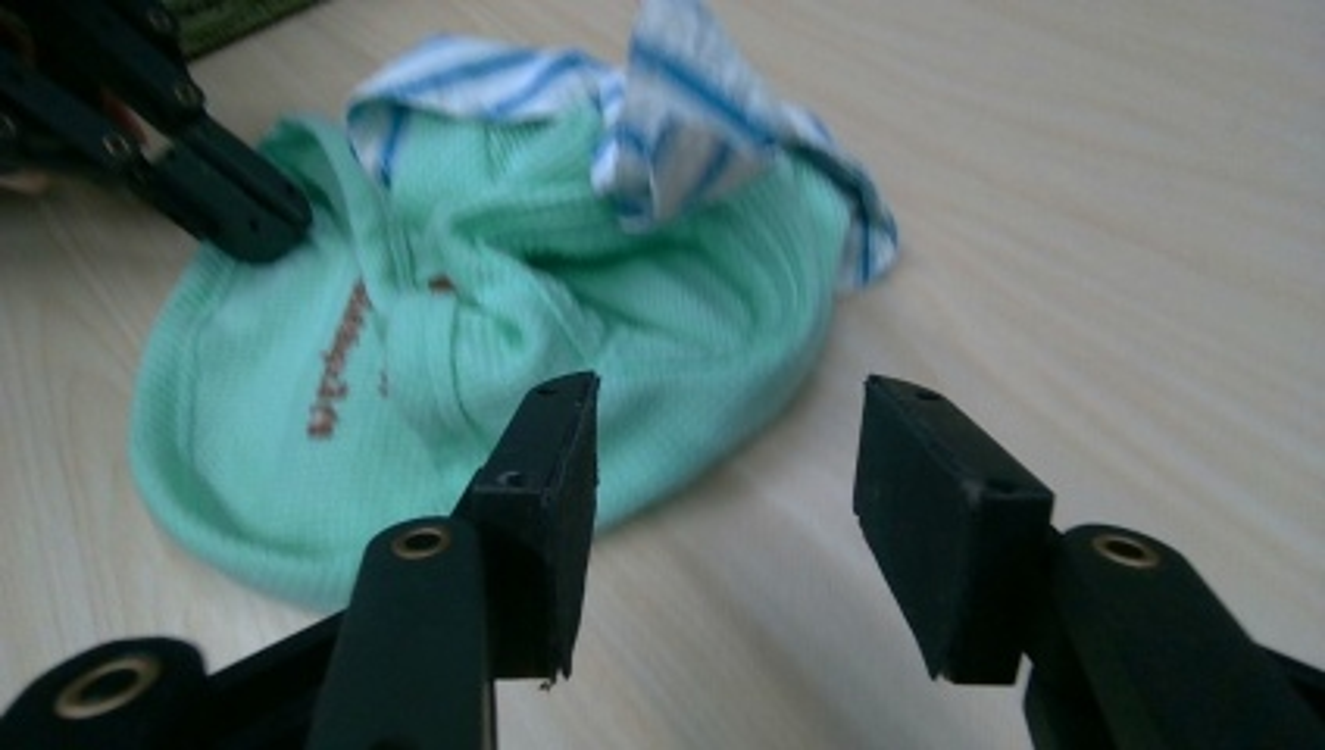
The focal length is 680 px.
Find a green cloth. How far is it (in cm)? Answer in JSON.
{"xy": [470, 329], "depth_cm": 16.7}
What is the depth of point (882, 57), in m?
0.254
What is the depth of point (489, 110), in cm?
17.8
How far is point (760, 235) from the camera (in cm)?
17.4
